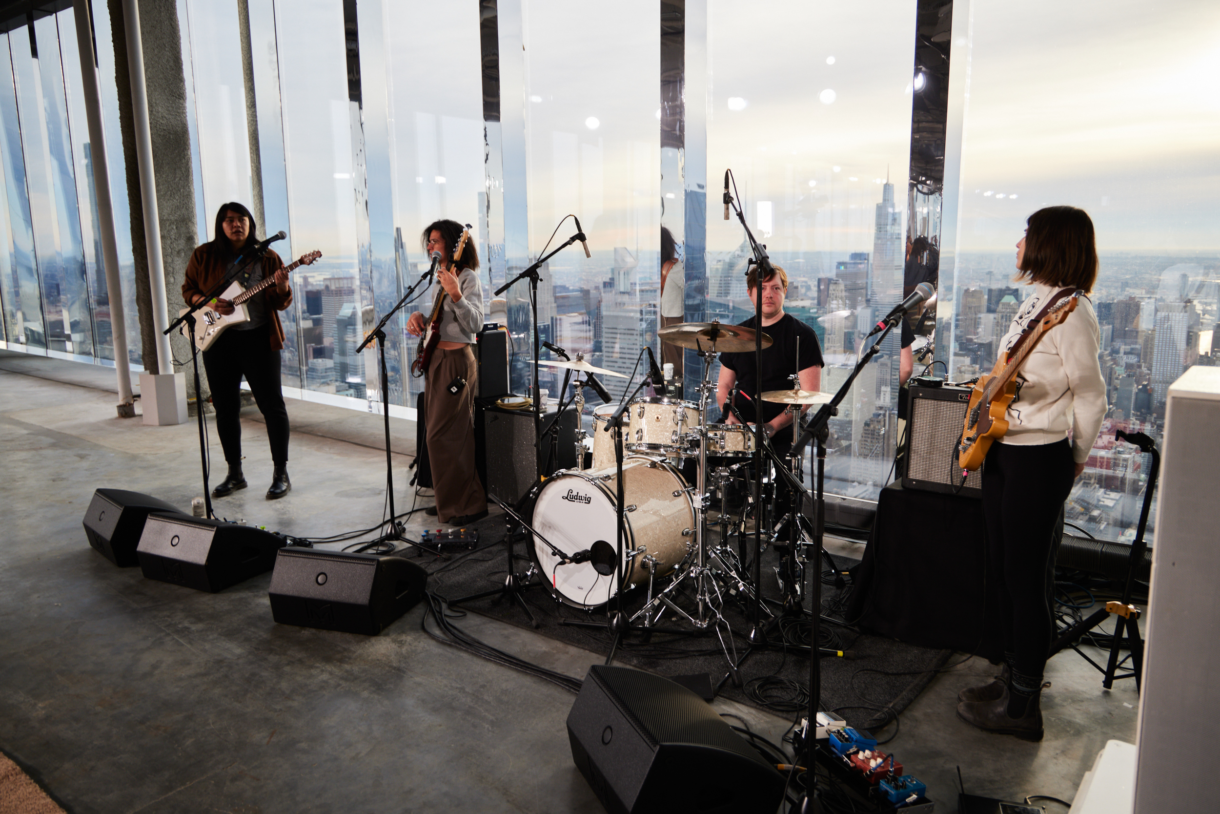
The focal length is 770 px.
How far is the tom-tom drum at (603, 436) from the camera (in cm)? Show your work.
Edges: (605, 404), (603, 469)
True size across the line of sight ~ 32.4 cm
Apparent size = sqrt((605 - 603)**2 + (469 - 404)**2) = 65 px
Depth = focal length * true size / apparent size = 770 * 32.4 / 65 = 383.8 cm
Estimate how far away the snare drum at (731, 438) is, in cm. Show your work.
Edges: (707, 440), (755, 440)
True size across the line of sight ~ 21.2 cm
Apparent size = 755 - 707 = 48 px
Depth = focal length * true size / apparent size = 770 * 21.2 / 48 = 340.1 cm
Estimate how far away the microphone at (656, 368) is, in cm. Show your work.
Edges: (647, 347), (662, 396)
True size across the line of sight ~ 23.9 cm
Apparent size = sqrt((662 - 647)**2 + (396 - 347)**2) = 51 px
Depth = focal length * true size / apparent size = 770 * 23.9 / 51 = 360.8 cm
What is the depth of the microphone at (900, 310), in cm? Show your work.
Edges: (871, 336), (930, 283)
True size across the line of sight ~ 25.5 cm
Apparent size = sqrt((930 - 871)**2 + (336 - 283)**2) = 79 px
Depth = focal length * true size / apparent size = 770 * 25.5 / 79 = 248.5 cm
